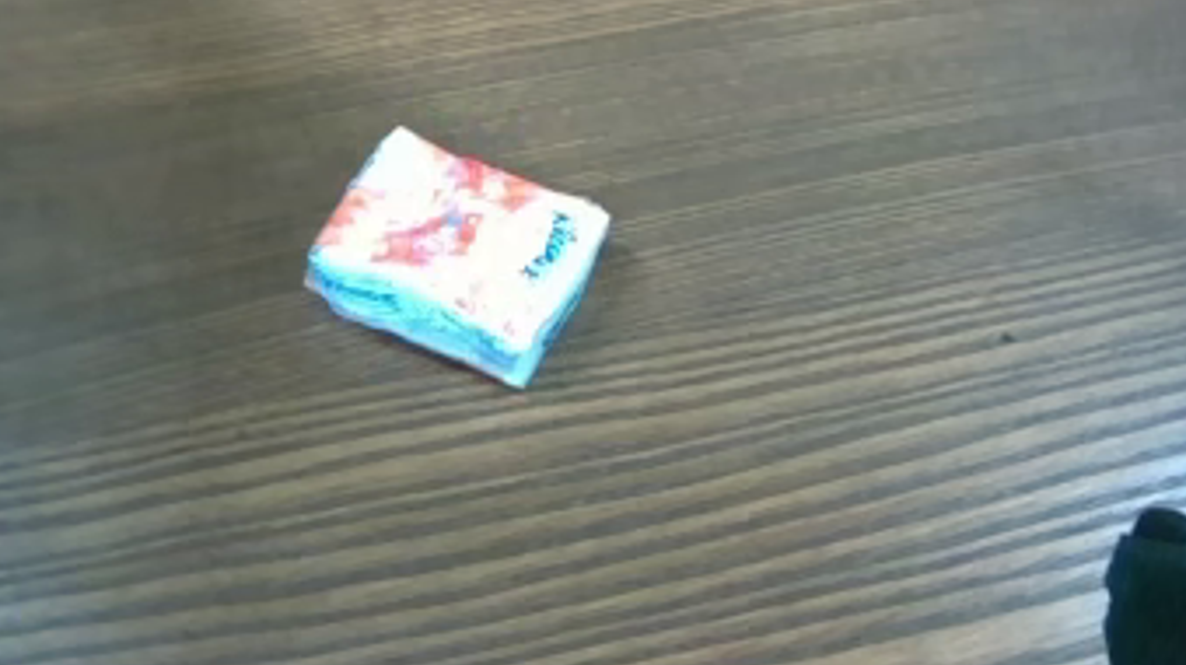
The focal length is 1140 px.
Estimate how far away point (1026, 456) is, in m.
0.319
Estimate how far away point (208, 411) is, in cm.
31.2
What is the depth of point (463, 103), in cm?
38.5
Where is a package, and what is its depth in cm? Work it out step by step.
Pixel: (449, 260)
Opposite edges: (341, 207), (574, 304)
Size in the image = sqrt((574 - 341)^2 + (304 - 207)^2) = 252 px
Physical size ≈ 7.1 cm
Depth = focal length * physical size / size in the image = 1140 * 7.1 / 252 = 32.1 cm
